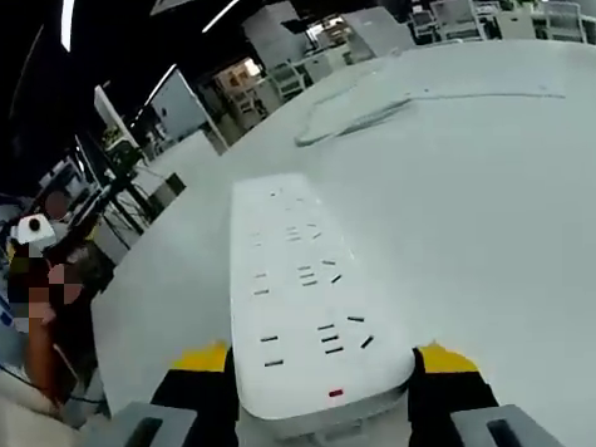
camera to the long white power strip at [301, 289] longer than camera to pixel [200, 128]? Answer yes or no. no
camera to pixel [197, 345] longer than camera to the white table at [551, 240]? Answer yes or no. yes
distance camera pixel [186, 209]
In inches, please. The depth is 19.2 in.
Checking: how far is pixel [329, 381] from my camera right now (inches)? Somewhere near 3.2 in.
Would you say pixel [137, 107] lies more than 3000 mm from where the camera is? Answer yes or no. yes
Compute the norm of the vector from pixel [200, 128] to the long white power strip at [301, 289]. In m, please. The distance is about 2.593 m.
